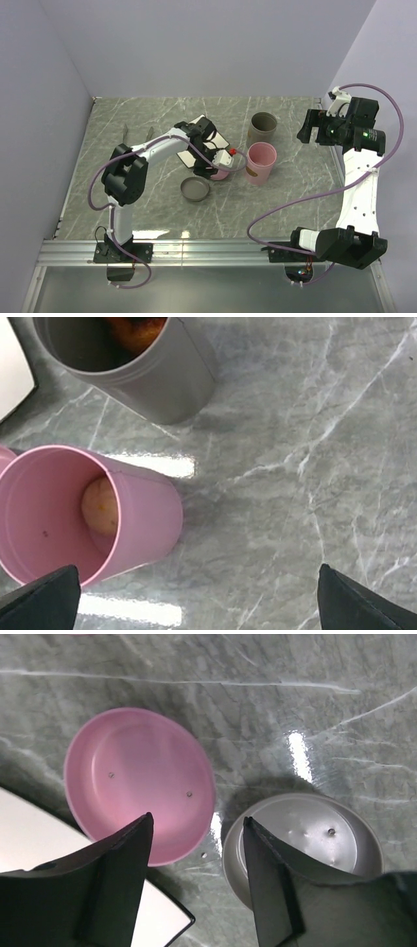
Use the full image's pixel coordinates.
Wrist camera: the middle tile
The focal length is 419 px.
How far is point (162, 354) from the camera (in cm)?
28.6
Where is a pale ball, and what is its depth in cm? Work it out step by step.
Location: (101, 506)
Edge pixels: (100, 478), (100, 533)
Apparent span = 533 - 478 = 55 px
Real span ≈ 5.7 cm
Depth = focal length * real span / apparent span = 419 * 5.7 / 55 = 43.4 cm
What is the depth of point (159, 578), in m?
0.439
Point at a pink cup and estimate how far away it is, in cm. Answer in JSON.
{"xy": [76, 521], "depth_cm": 41.1}
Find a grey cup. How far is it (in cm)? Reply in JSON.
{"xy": [123, 346], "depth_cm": 39.4}
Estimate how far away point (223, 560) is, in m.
0.425
